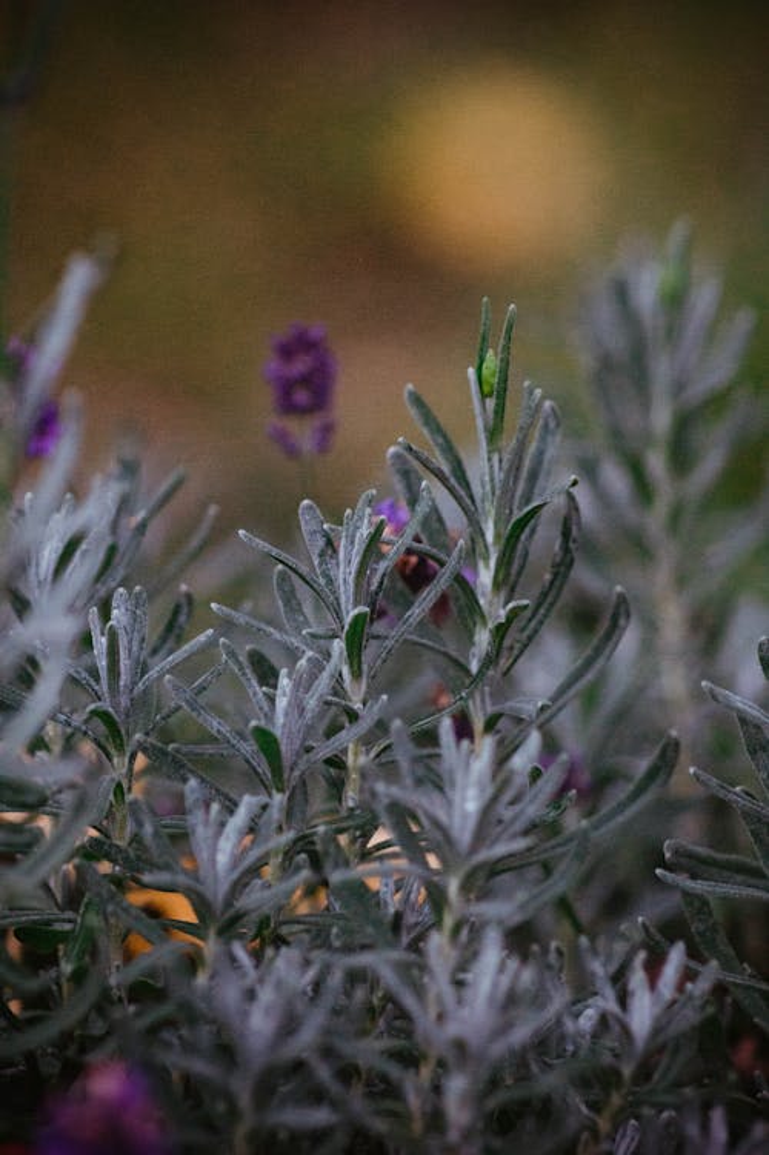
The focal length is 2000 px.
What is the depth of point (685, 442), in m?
0.522
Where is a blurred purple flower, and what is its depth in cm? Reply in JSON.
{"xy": [302, 389], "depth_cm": 46.3}
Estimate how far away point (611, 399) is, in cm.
52.6
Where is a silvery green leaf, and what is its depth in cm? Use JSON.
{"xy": [549, 582], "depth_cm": 39.1}
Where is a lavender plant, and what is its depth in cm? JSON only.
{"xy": [668, 480], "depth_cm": 52.1}
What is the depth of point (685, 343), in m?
0.531
